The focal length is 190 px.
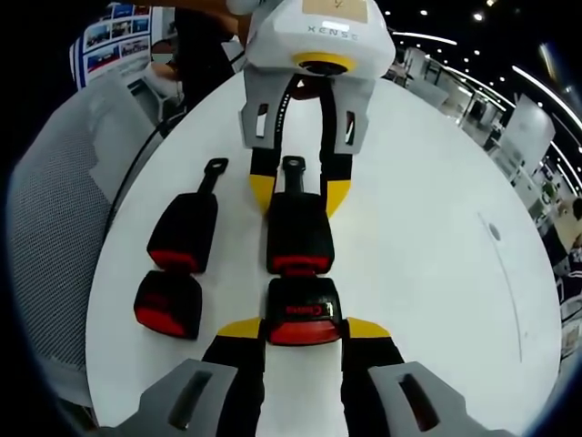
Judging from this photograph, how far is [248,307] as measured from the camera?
140mm

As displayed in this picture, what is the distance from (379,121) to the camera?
1.298 ft

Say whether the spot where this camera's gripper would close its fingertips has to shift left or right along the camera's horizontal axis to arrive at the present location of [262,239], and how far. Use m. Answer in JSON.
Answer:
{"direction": "left", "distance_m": 0.036}

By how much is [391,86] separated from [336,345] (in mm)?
1412

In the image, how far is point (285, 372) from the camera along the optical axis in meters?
0.113

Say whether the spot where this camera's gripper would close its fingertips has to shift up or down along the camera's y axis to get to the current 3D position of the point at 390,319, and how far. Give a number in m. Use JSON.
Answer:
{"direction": "down", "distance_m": 0.020}

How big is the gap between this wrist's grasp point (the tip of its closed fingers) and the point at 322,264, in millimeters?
41

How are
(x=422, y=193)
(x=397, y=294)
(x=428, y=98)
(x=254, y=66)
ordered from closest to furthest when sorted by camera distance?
(x=254, y=66) → (x=397, y=294) → (x=422, y=193) → (x=428, y=98)

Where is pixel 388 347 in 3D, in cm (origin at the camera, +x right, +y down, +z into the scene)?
(4.2, 5.5, 6.8)

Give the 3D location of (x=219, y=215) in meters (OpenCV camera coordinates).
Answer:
(-0.079, -0.011, 0.187)

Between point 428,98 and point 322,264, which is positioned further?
point 428,98

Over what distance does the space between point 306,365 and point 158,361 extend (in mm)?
122

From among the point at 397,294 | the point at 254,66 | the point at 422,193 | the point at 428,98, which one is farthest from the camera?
the point at 428,98

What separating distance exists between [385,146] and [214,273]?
34.7 cm

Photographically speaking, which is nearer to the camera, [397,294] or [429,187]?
[397,294]

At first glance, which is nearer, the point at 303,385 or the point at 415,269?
the point at 303,385

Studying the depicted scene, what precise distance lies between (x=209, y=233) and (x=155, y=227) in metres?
0.051

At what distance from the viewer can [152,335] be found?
110 millimetres

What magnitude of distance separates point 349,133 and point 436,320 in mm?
199

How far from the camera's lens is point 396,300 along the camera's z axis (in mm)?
152

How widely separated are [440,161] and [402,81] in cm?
529.5

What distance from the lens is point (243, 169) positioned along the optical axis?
0.232 meters

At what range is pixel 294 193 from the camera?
182 mm

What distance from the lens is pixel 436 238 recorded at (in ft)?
0.659

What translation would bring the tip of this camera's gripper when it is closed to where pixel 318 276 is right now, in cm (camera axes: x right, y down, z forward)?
(1.5, -1.9, 3.5)

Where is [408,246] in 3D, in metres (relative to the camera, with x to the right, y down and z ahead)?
(0.124, 0.022, 0.189)

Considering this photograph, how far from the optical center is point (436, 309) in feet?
0.482
